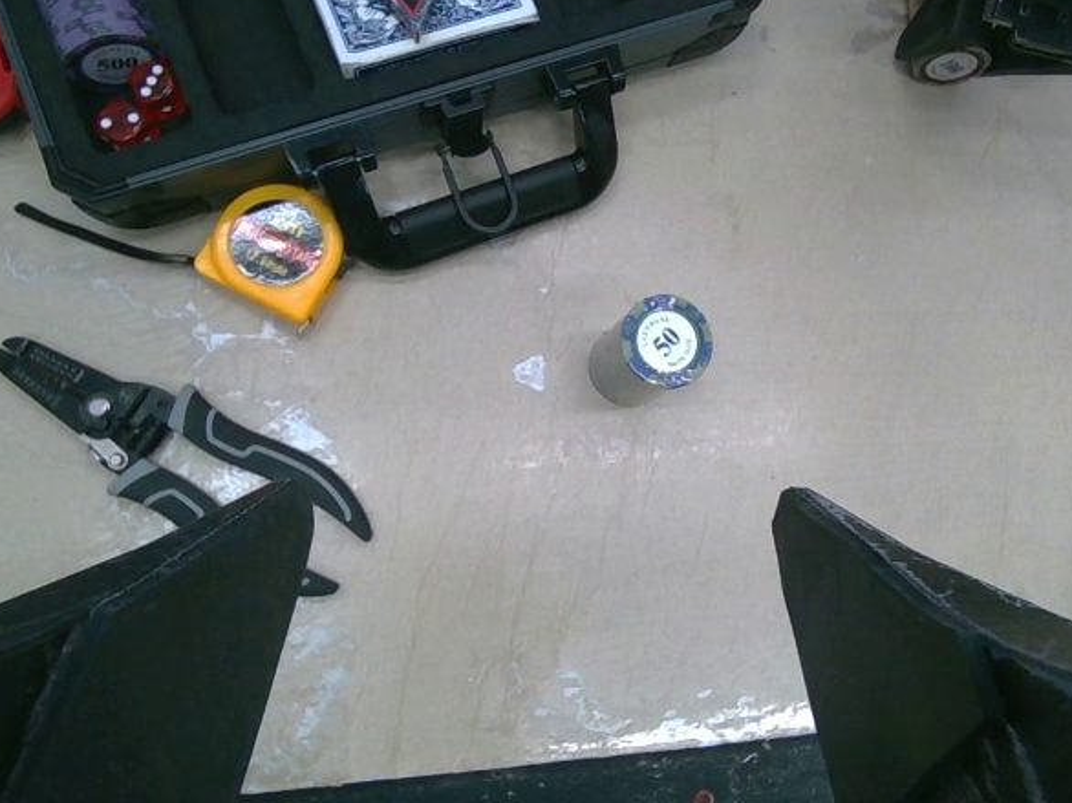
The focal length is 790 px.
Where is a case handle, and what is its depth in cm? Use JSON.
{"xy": [438, 227], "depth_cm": 36.5}
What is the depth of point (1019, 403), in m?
0.432
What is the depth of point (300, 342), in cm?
36.7
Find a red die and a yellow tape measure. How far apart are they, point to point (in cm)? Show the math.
Red die: pixel (152, 81), depth ≈ 32.6 cm
Yellow tape measure: pixel (271, 255), depth ≈ 35.1 cm
Difference in the image plane ≈ 8.0 cm
Depth difference = 35.1 − 32.6 = 2.5 cm
Total distance = √(difference in the image plane² + depth difference²) = √(8.0² + 2.5²) = 8.4 cm
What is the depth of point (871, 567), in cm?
10.0
